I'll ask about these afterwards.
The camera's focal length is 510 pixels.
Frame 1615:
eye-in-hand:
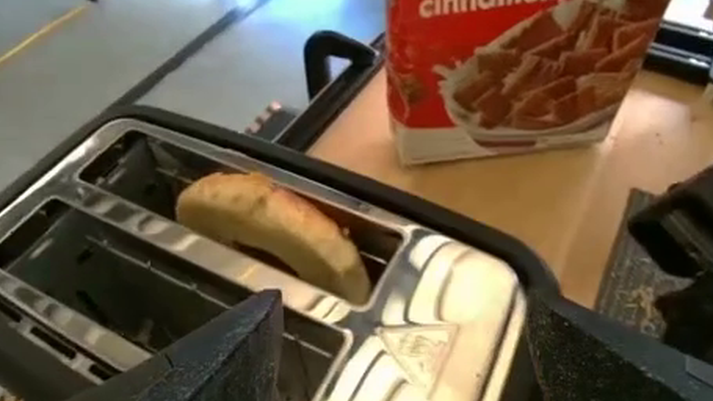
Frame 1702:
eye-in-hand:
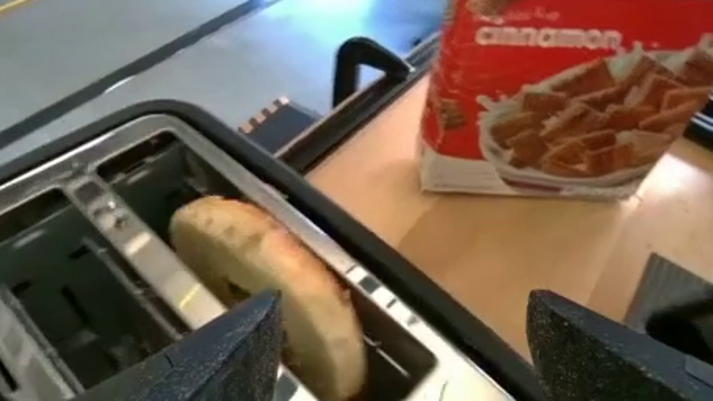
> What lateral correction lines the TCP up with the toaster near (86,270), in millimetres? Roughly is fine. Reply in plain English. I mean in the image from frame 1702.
Just about 107 millimeters left.
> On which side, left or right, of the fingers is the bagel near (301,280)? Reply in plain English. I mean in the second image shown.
Left, as far as I can tell.
